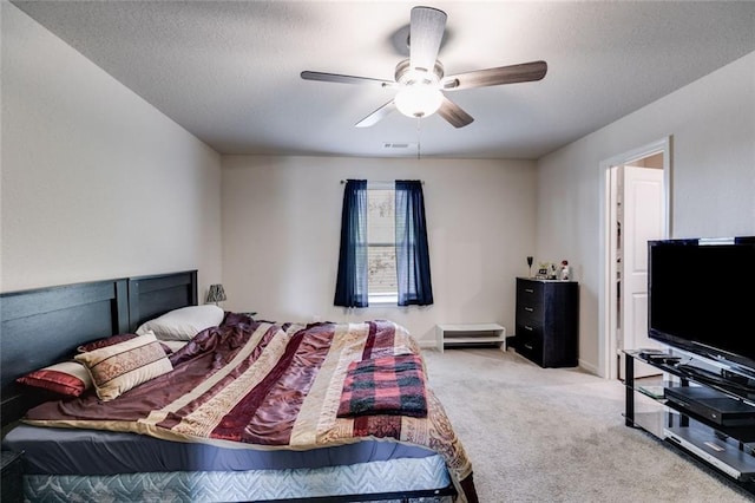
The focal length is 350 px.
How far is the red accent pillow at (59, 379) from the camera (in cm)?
179.4
